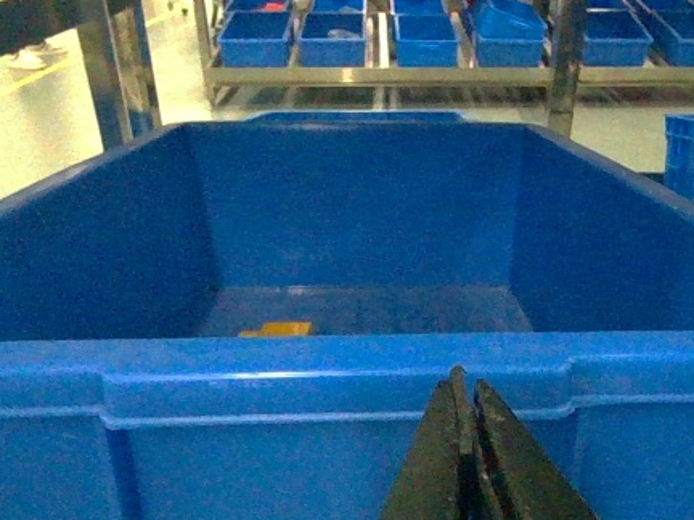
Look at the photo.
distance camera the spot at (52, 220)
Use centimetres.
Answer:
36.5 cm
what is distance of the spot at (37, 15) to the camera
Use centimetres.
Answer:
83.0 cm
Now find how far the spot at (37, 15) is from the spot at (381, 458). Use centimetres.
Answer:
83.3 cm
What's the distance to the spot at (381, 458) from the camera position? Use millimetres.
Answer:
186 mm
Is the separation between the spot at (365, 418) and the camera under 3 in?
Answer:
Nope
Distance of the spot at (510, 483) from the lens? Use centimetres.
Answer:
7.7 cm
